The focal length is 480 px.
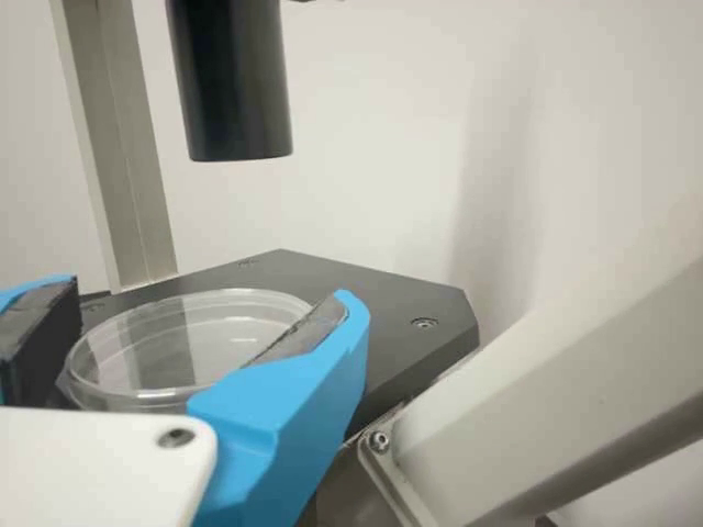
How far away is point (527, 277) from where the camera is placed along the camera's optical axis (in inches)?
13.87

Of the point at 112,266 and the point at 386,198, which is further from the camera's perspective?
the point at 386,198

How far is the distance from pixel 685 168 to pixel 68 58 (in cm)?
35.1

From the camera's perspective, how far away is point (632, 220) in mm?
299

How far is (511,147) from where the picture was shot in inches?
13.35

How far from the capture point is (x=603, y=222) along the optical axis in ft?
1.018

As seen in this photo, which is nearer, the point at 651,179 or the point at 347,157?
the point at 651,179

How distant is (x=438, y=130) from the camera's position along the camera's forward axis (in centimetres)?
37.3

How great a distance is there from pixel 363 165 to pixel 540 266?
174mm

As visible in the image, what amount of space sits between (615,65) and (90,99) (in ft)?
0.998

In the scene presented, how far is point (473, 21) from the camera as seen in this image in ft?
1.098

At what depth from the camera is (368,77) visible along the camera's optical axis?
1.314 ft

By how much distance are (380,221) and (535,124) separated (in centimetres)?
15.3

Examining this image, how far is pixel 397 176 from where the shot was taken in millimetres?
406

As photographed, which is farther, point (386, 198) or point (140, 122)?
point (386, 198)

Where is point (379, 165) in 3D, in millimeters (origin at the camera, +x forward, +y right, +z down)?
(415, 24, -85)

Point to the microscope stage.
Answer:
[374, 298]

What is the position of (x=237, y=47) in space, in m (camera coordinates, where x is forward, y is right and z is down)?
(0.174, -0.041, -0.078)
